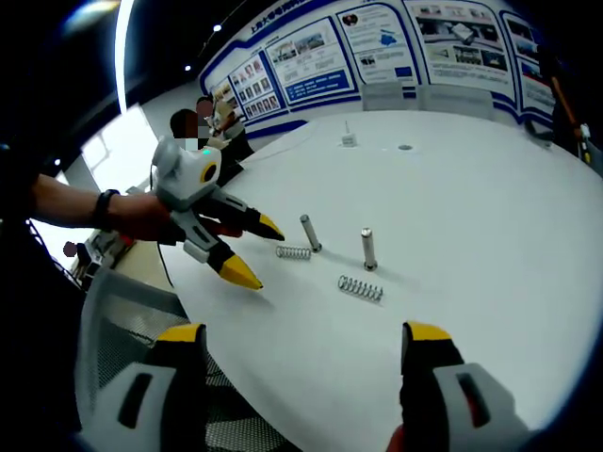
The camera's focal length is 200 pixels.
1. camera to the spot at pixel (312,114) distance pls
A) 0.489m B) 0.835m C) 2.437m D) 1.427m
C
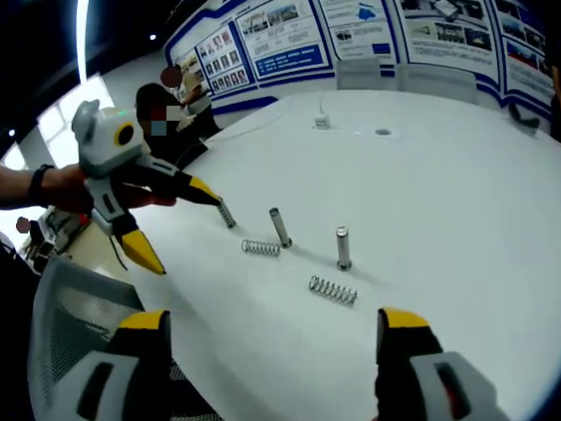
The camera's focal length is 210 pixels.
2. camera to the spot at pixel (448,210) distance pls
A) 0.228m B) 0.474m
A
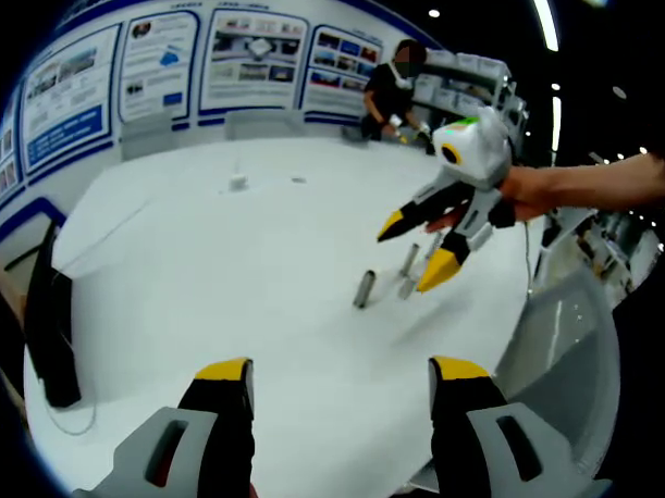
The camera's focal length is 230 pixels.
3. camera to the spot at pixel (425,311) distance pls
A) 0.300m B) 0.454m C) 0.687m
A
